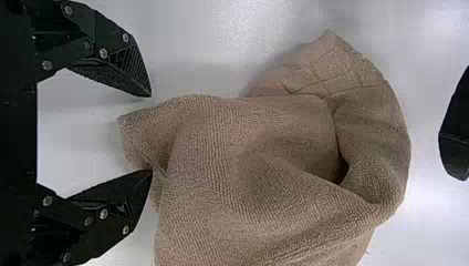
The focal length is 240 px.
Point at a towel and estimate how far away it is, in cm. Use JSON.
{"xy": [279, 163], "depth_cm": 20.6}
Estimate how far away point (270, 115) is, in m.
0.208
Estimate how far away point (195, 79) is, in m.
0.207
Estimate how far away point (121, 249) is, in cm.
21.3
